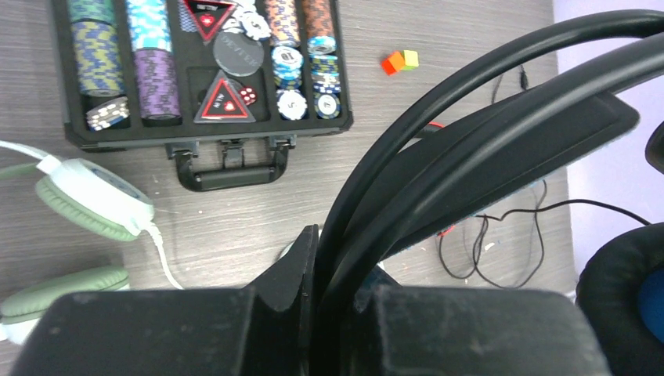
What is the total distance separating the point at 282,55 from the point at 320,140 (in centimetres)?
13.6

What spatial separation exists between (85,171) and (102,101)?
0.082 meters

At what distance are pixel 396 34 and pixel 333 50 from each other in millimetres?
174

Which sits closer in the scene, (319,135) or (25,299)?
(25,299)

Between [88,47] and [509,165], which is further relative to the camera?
[88,47]

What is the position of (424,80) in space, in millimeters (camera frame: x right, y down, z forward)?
(167, -197, 606)

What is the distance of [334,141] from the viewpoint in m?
0.524

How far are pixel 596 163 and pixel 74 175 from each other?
951 millimetres

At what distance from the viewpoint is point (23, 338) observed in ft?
0.948

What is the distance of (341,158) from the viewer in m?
0.529

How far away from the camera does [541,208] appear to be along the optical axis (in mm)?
746

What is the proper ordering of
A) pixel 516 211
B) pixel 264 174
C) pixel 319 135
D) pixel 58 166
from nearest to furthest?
pixel 58 166 < pixel 264 174 < pixel 319 135 < pixel 516 211

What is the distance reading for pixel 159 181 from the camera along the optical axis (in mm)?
416

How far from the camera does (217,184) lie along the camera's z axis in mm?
427

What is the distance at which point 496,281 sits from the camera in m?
0.676

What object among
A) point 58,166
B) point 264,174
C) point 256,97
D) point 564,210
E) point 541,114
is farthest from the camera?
point 564,210

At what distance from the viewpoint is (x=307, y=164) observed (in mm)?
503

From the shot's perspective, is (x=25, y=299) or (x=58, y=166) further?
(x=58, y=166)

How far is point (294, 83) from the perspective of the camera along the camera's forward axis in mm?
444

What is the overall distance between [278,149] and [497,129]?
39.1 cm

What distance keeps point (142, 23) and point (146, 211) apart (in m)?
0.198

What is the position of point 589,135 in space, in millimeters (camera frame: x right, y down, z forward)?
(56, -12, 73)

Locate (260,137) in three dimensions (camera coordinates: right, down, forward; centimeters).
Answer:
(-9.0, -6.6, 42.7)
